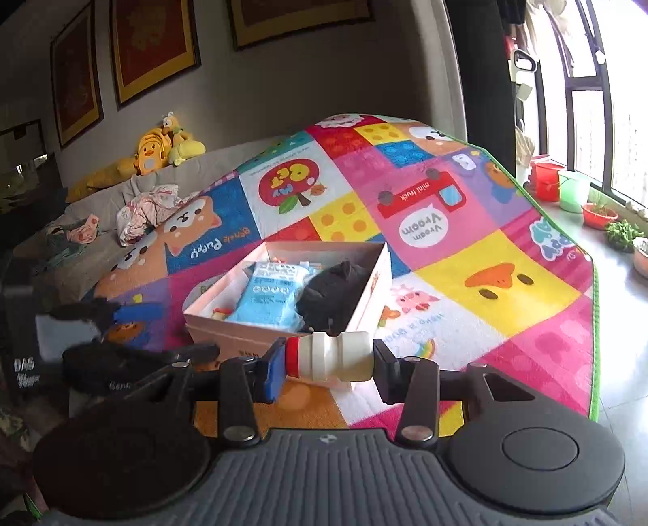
* **the surface at [575, 193] observed depth:** 179.0 centimetres
* **range to the surface at [497, 319]:** 32.2 centimetres
* **the surface at [190, 215] vs the surface at [551, 99] nearer:** the surface at [190, 215]
* **the surface at [321, 141] distance from viewpoint:** 64.5 centimetres
* **the surface at [205, 337] vs the surface at [362, 83] nearer:** the surface at [205, 337]
* **straight-line distance the surface at [321, 141] to the surface at [362, 83]:** 77.2 centimetres
